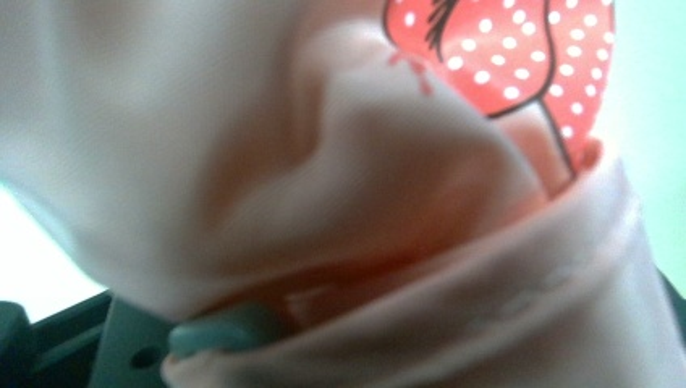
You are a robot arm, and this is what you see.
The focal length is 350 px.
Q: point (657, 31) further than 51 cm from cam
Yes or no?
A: No.
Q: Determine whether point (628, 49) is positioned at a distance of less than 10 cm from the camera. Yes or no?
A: No.
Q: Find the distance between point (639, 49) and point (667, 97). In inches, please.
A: 1.4 in.
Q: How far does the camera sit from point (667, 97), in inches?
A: 8.5 in.
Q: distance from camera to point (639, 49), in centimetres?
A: 22.3 cm.
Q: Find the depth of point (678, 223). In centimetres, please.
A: 19.9 cm.
